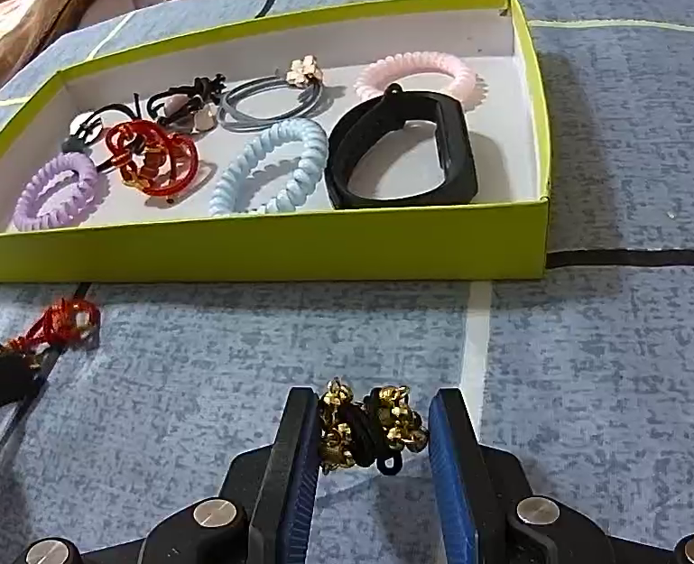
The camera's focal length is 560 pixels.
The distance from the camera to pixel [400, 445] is 12.1 cm.
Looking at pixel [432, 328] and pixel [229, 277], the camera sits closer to pixel [432, 328].
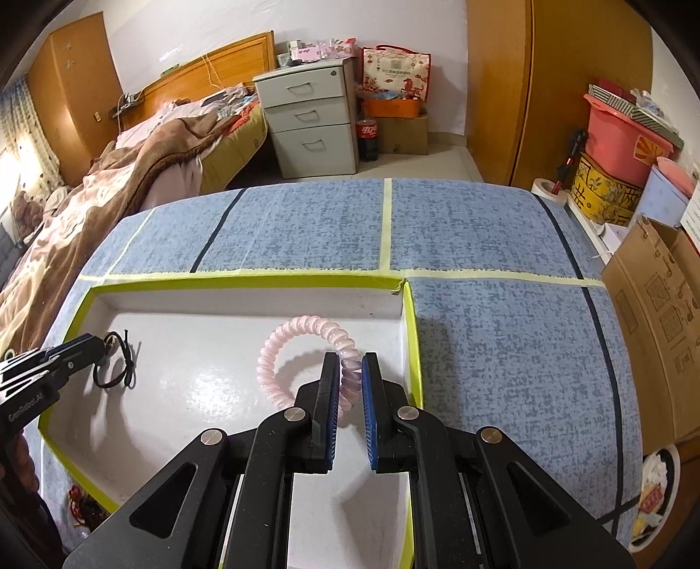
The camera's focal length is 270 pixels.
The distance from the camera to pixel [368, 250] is 18.6 cm.
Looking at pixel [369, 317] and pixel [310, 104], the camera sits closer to pixel [369, 317].
